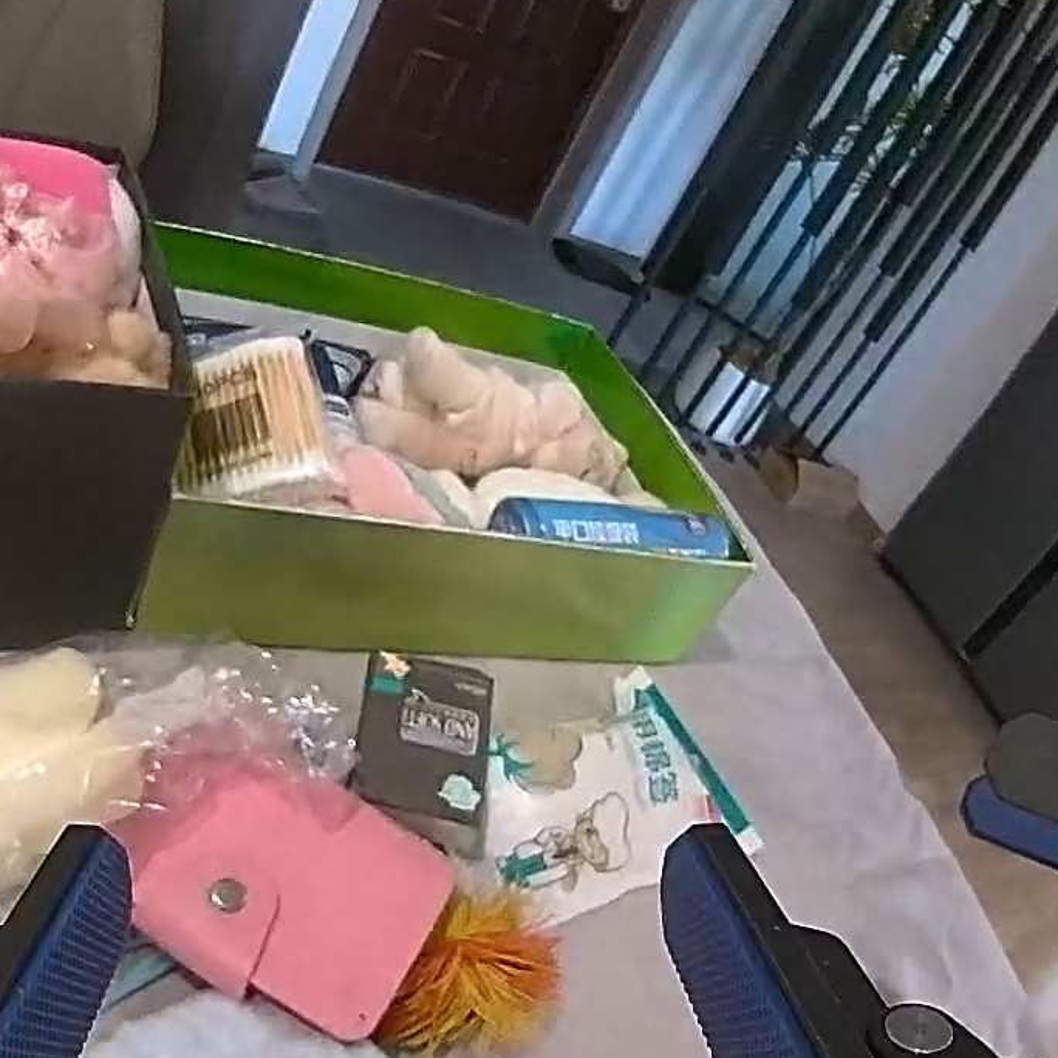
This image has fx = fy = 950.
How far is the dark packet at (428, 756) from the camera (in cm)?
32.1
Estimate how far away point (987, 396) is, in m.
2.20
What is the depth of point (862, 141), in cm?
187.4
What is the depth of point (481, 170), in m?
3.17
